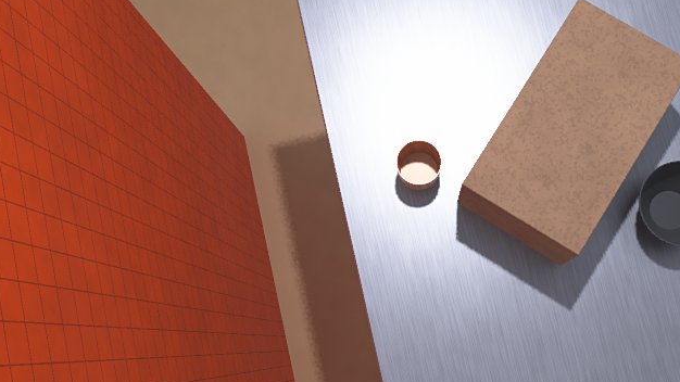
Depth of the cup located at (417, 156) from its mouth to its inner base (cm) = 4.5
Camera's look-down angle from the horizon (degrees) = 78
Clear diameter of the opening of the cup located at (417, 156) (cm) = 4.9
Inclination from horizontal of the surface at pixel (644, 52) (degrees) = 0
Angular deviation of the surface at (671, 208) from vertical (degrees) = 90
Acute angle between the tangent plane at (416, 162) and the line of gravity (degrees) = 90
